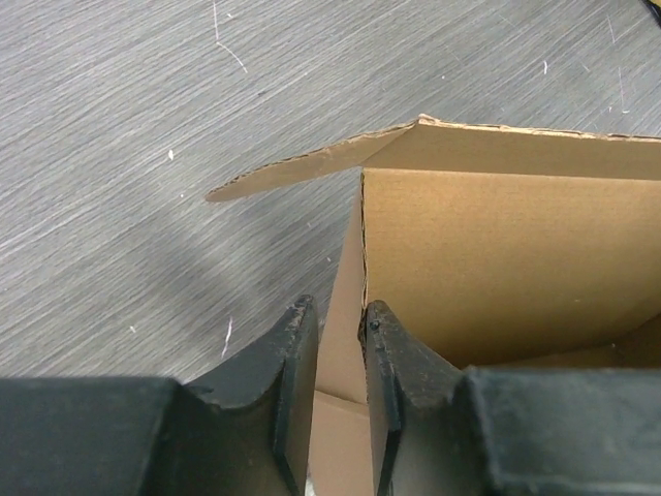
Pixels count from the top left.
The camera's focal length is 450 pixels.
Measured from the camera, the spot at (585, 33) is 0.396 meters away.
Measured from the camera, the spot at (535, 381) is 0.033 meters away.
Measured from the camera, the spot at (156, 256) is 0.281 meters away.
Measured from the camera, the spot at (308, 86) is 0.323 meters away.
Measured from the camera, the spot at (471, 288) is 0.218 meters away.
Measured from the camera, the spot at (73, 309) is 0.265 meters away.
